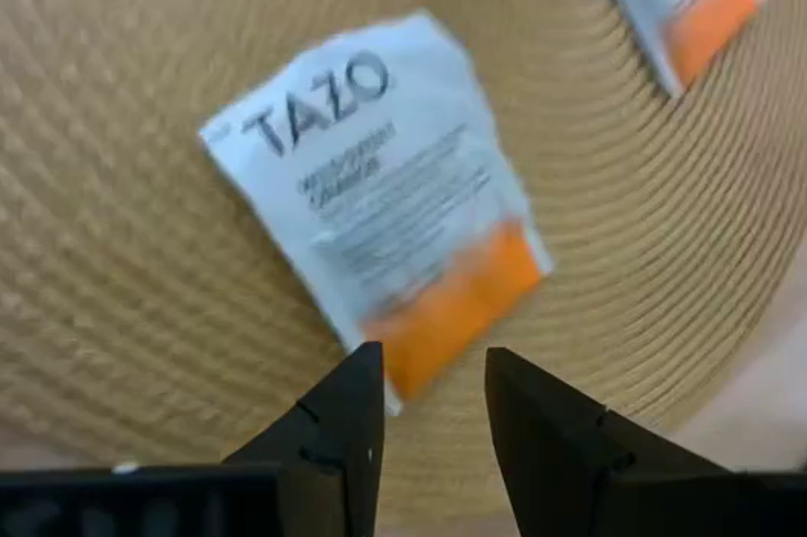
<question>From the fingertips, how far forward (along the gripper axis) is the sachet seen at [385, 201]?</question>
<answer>2.6 centimetres</answer>
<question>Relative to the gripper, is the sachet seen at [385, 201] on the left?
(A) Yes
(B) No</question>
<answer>(A)</answer>
